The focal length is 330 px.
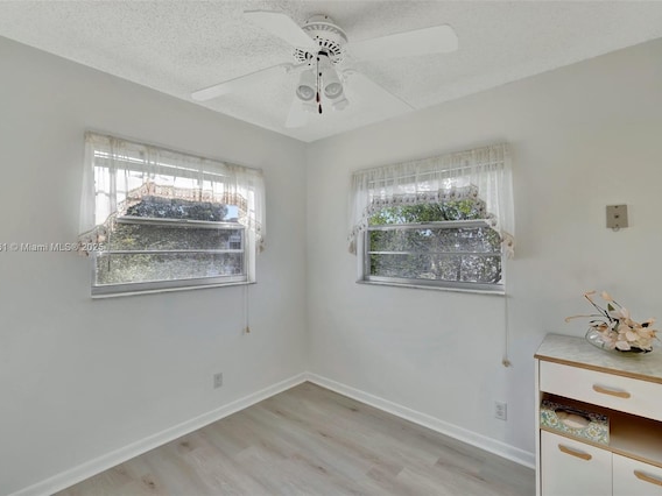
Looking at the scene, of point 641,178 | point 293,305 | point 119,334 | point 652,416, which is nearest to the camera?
point 652,416

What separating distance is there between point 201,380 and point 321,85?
230cm

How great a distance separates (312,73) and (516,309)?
6.30 ft

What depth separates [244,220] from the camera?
285 cm

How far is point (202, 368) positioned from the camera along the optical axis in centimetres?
259

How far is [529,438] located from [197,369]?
238 cm

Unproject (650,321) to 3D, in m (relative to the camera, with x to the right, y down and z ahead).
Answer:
(1.57, 0.36, 1.63)

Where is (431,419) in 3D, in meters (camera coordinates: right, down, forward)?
(0.78, 1.34, 2.56)

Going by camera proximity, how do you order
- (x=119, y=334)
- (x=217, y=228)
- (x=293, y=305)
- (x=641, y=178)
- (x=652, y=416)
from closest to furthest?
(x=652, y=416), (x=641, y=178), (x=119, y=334), (x=217, y=228), (x=293, y=305)

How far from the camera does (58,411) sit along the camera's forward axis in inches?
75.7

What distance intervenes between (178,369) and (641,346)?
2.81m

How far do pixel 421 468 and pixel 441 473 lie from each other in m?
0.12

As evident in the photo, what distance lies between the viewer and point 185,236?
2569 mm

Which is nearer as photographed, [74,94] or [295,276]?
[74,94]

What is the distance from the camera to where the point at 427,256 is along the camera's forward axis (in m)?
2.71

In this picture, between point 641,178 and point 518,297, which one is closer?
point 641,178

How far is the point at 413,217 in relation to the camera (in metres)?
2.77

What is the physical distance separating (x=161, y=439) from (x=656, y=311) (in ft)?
10.5

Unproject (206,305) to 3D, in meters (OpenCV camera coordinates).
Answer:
(-1.00, 0.46, 2.63)

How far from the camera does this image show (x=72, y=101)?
1.98m

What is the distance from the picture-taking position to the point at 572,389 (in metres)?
1.62

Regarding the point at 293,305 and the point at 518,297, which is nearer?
the point at 518,297

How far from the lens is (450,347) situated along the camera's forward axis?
2479mm
